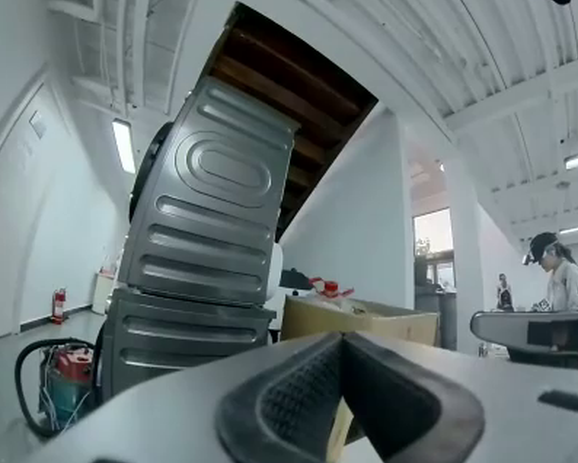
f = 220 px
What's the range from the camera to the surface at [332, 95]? around 1.55 metres
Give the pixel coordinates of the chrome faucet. This image doesn't seem to have a chrome faucet in it.
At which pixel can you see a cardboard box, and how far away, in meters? [364, 319], 0.67 metres
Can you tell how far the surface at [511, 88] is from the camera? around 1.07 metres
